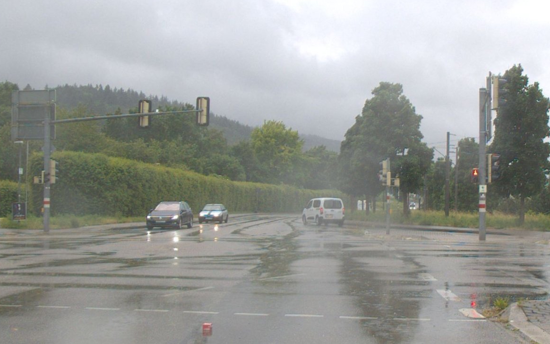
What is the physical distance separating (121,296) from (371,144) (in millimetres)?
42206

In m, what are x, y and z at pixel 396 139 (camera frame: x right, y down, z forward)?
(8.31, -2.12, 51.97)

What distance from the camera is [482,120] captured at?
31274 mm

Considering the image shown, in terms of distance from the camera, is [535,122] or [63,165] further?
[63,165]

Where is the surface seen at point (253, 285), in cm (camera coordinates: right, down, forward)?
(-37, 187, 1320)

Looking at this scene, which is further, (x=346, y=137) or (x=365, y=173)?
(x=346, y=137)

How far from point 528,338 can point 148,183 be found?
49.9 m

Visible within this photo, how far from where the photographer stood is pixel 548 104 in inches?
1709

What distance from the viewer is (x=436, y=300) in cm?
1145

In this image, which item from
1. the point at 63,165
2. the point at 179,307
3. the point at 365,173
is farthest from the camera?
the point at 365,173

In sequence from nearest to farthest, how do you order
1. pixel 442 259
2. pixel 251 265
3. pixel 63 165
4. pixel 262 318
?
pixel 262 318, pixel 251 265, pixel 442 259, pixel 63 165

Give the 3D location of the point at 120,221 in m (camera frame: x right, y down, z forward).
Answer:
(-9.25, 2.83, 46.74)

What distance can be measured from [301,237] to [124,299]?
761 inches

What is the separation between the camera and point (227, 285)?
44.9ft

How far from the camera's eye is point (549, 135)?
148ft

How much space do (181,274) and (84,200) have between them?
117 ft

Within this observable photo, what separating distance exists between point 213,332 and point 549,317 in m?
4.21

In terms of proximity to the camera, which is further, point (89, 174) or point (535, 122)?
point (89, 174)

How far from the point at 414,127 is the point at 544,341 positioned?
149 feet

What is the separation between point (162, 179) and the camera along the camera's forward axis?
201 feet

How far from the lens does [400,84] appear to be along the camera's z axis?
5432cm

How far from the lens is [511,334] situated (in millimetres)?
8347

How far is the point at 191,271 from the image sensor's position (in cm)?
1598
